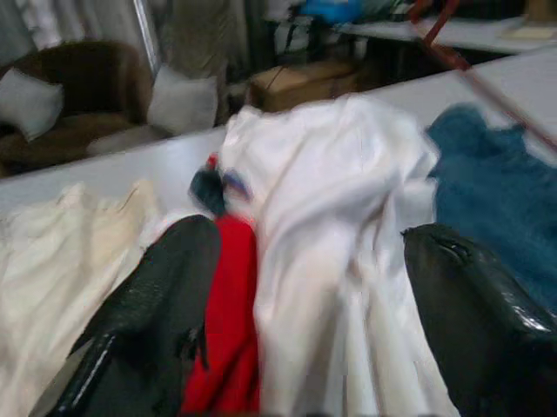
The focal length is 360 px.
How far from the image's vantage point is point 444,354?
79 mm

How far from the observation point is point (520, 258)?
0.22 meters

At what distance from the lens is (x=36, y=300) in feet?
0.83

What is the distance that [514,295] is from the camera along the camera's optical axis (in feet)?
0.21

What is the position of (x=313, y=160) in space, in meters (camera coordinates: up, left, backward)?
(0.032, -0.020, -0.227)

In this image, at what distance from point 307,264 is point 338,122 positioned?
0.16 metres

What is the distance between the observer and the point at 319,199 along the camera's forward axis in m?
0.18

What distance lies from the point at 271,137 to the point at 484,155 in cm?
20.7

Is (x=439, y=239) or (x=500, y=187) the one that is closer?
(x=439, y=239)

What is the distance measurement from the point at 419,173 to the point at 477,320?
0.597 ft

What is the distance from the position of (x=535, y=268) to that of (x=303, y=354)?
16.4cm

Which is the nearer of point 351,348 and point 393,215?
point 351,348

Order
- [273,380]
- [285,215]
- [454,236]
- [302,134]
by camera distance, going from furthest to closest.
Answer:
[302,134]
[285,215]
[273,380]
[454,236]

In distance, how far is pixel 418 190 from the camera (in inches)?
8.27

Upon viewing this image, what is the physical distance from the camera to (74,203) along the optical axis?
0.35 m

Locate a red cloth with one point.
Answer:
(228,313)

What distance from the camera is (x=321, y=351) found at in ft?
0.43

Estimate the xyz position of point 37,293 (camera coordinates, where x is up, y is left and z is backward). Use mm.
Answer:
(-61, 178, -258)
